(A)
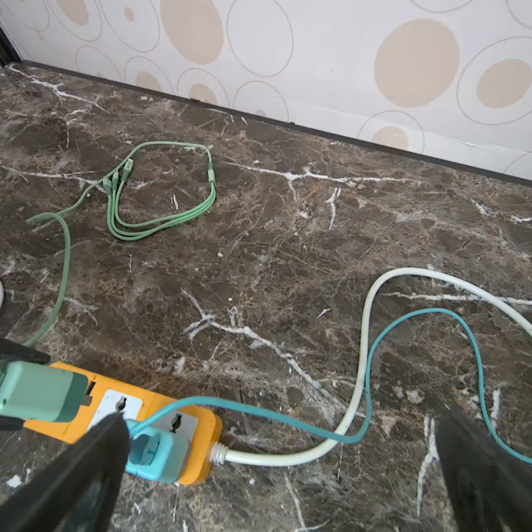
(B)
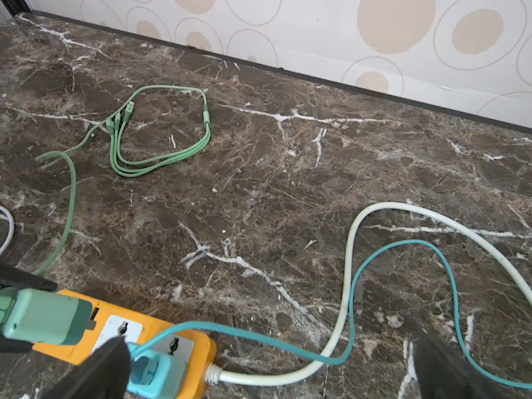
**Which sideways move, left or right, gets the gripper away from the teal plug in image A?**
Right

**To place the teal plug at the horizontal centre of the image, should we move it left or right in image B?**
Right

